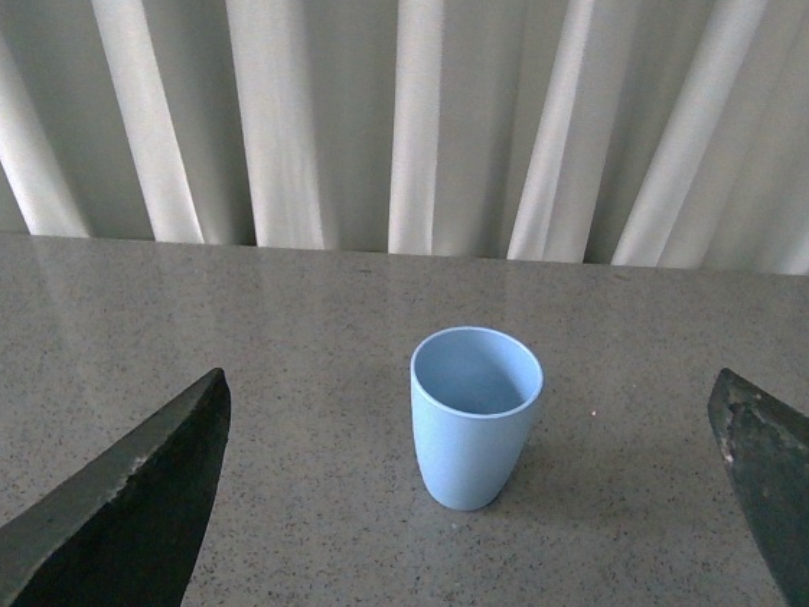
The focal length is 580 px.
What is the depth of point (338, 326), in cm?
55.0
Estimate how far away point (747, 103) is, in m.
0.539
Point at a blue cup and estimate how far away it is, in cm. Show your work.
Position in the image: (476, 377)
Edge pixels: (477, 328), (477, 508)
Size in pixels = 508 - 328 = 180 px
Actual size ~ 11.7 cm
Distance from the camera = focal length * actual size / size in pixels = 580 * 11.7 / 180 = 37.7 cm
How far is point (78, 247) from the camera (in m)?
0.669
